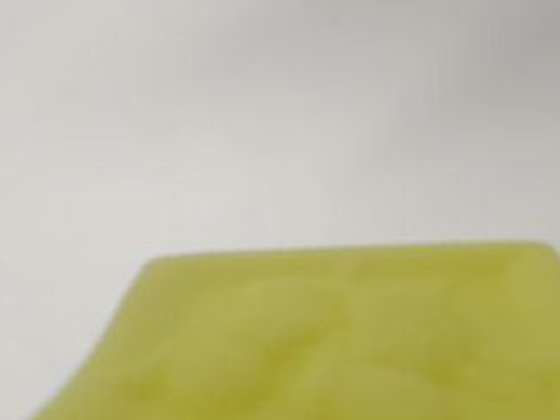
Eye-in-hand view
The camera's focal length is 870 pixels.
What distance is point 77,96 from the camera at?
32.3 cm
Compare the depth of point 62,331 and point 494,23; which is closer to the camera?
point 494,23
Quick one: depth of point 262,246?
32.9 cm
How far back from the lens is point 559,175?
31.0 cm
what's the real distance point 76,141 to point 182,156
3.9 cm
